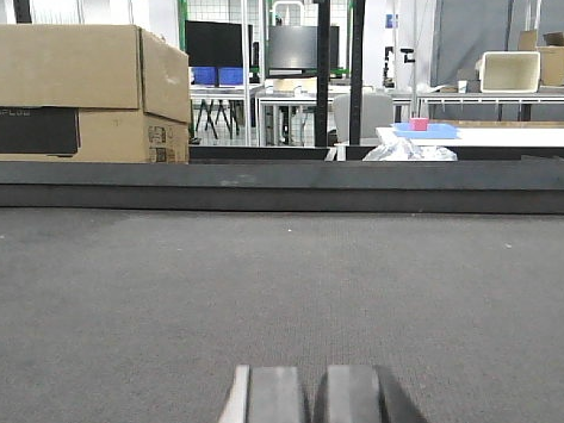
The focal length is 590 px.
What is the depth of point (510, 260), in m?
0.73
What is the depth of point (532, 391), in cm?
44.2
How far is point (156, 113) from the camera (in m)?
1.00
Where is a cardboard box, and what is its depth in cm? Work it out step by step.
Pixel: (81, 93)
Endpoints: (60, 25), (60, 160)
Span in pixels = 160 - 25 = 135 px
Real span ≈ 21.0 cm
Depth = focal length × real span / span in pixels = 590 × 21.0 / 135 = 91.8 cm
